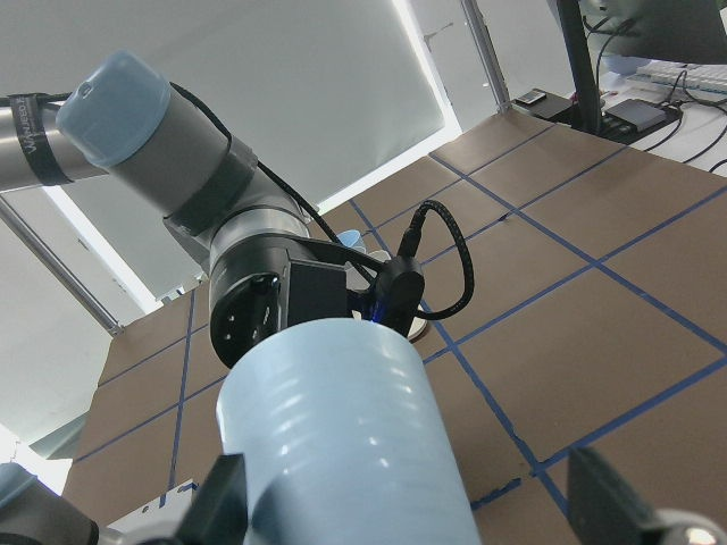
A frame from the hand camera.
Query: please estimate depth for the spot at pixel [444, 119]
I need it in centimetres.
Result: 253
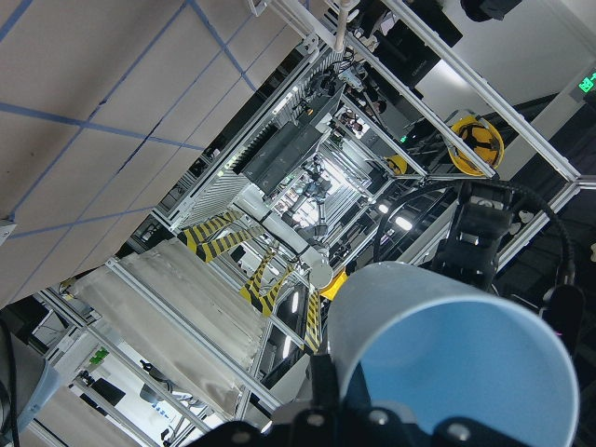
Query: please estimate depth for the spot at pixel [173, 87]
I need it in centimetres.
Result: 80
